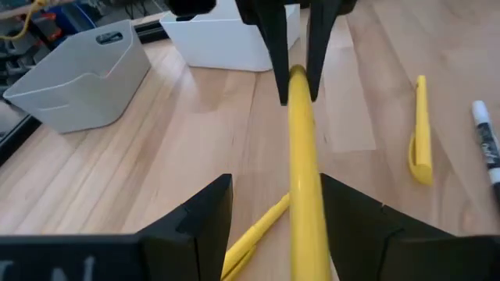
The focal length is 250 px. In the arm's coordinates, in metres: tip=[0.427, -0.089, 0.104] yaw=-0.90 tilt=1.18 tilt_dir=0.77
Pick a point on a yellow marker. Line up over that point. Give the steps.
Yellow marker: at (238, 254)
Where the gripper would land: (300, 276)
Offset right in the image ≈ -0.044 m
Offset up in the image ≈ 0.016 m
Image right, in the arm's axes = (cos(yaw), sin(yaw)) = (cos(-0.90), sin(-0.90)) = (0.622, -0.783)
Image up, in the arm's axes = (-sin(yaw), cos(yaw)) = (0.783, 0.622)
Move = offset right × image right + offset up × image up = -0.044 × (0.622, -0.783) + 0.016 × (0.783, 0.622) = (-0.015, 0.044) m
New position = tip + move = (0.427, -0.089) + (-0.015, 0.044) = (0.412, -0.045) m
Distance to move = √((-0.015)² + 0.044²) = 0.046 m
Lined up before moving (within 0.02 m)? 0.046 ≥ 0.02, so no
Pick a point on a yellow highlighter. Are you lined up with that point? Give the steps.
Yellow highlighter: at (419, 151)
Where the gripper would land: (300, 276)
Offset right in the image ≈ 0.112 m
Offset up in the image ≈ 0.081 m
Image right, in the arm's axes = (cos(yaw), sin(yaw)) = (cos(-0.90), sin(-0.90)) = (0.622, -0.783)
Image up, in the arm's axes = (-sin(yaw), cos(yaw)) = (0.783, 0.622)
Move = offset right × image right + offset up × image up = 0.112 × (0.622, -0.783) + 0.081 × (0.783, 0.622) = (0.133, -0.037) m
New position = tip + move = (0.427, -0.089) + (0.133, -0.037) = (0.560, -0.126) m
Distance to move = √(0.133² + (-0.037)²) = 0.138 m
Lined up (within 0.02 m)? 0.138 ≥ 0.02, so no
